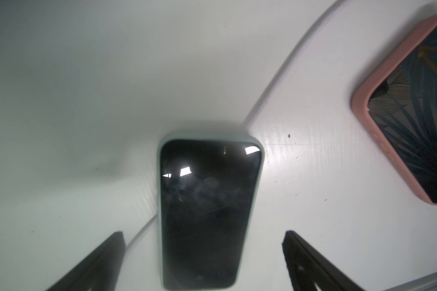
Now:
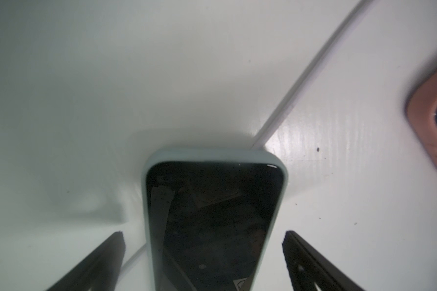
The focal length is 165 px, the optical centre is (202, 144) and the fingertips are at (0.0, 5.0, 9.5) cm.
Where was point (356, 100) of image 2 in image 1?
[314, 97]
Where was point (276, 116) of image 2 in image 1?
[256, 108]
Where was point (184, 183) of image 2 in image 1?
[188, 159]
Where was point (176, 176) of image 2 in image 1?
[182, 153]
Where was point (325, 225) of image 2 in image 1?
[300, 202]
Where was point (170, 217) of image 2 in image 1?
[176, 186]
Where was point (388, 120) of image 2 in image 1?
[340, 113]
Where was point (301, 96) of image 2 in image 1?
[273, 94]
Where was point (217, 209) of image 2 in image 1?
[212, 180]
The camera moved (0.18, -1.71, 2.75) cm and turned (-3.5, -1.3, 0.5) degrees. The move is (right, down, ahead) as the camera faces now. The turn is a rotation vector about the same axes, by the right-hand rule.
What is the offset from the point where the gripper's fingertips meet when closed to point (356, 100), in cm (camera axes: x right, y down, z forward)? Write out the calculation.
Match in image 1: (314, 97)
Lens distortion: small
With the camera's turn undone = (314, 97) rotated by (3.5, 1.3, -0.5) degrees = (321, 84)
Parallax in x = 321 - 356 = -35 px
Pixels from centre = 321 - 202 = 119 px
Depth = (focal length · move right - pixels from centre · move ahead) / parallax = (165 · 0.18 - 119 · 2.75) / (-35) = (29.7 - 327.25) / (-35) = -297.55 / (-35) = 8.5 cm
Right of the camera ≈ 7.9 cm
Down from the camera ≈ -2.1 cm
From the fingertips = (right, down, depth) - fingertips = (7.9, -2.1, 8.5) - (0.0, 5.0, 9.5) = (7.9, -7.1, -1.0) cm
Between the fingers? no
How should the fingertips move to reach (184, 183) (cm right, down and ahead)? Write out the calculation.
Match in image 1: (188, 159)
Lens distortion: small
With the camera's turn undone = (188, 159) rotated by (3.5, 1.3, -0.5) degrees = (192, 149)
Parallax in y = 149 - 183 = -34 px
Pixels from centre = 149 - 144 = 5 px
Depth = (focal length · move down - pixels from centre · move ahead) / parallax = (165 · (-1.71) - 5 · 2.75) / (-34) = (-282.15 - 13.75) / (-34) = -295.9 / (-34) = 8.7 cm
Right of the camera ≈ -1.0 cm
Down from the camera ≈ 1.9 cm
From the fingertips = (right, down, depth) - fingertips = (-1.0, 1.9, 8.7) - (0.0, 5.0, 9.5) = (-1.0, -3.1, -0.8) cm
Between the fingers? no
